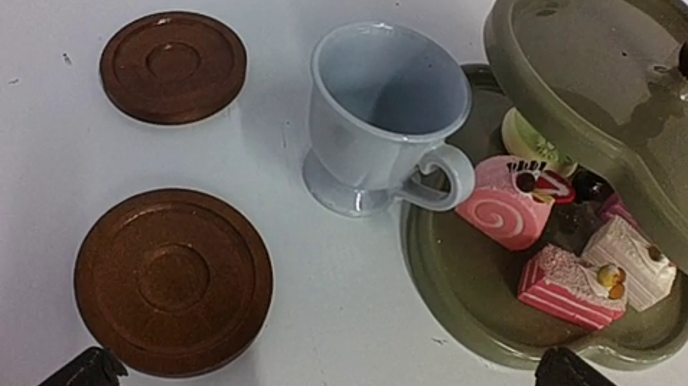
Query: If I tell a helper to swap the pink roll cake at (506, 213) with the cup, in which direction would they carry the cup across the image, left or right?
A. right
B. left
Result: A
Query: Which direction word would mislead someone about where the pink roll cake is relative to the cup, right or left?
A. left
B. right
Result: A
Query: Suppose the wrist-camera picture is spun 180 degrees. Of the pink roll cake or the cup, which ends up closer to the image's top?
A. the pink roll cake
B. the cup
Result: A
